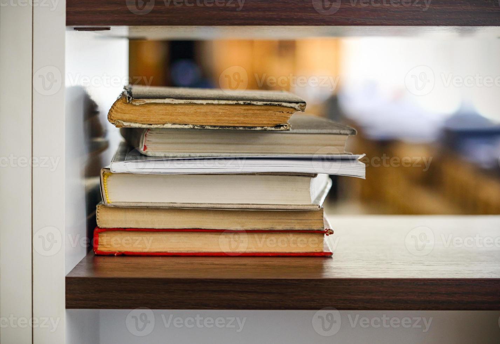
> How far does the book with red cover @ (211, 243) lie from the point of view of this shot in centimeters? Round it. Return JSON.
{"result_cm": 40}
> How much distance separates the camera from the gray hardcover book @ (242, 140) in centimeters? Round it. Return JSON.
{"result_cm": 40}
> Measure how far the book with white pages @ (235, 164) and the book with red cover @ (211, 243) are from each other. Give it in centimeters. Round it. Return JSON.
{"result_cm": 6}
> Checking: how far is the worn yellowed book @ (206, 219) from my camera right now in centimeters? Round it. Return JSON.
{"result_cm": 40}
